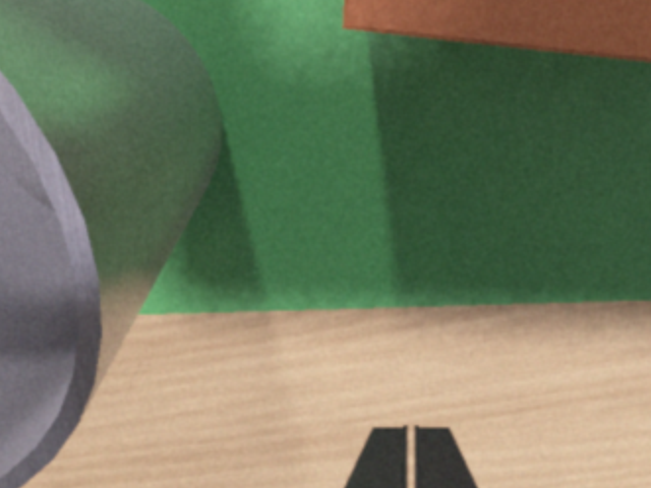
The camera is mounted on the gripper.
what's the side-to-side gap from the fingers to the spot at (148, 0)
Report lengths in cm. left: 6.3 centimeters
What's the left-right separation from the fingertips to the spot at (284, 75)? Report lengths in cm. left: 3.2 centimeters
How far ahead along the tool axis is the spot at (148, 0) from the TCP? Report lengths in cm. ~6.2 centimeters
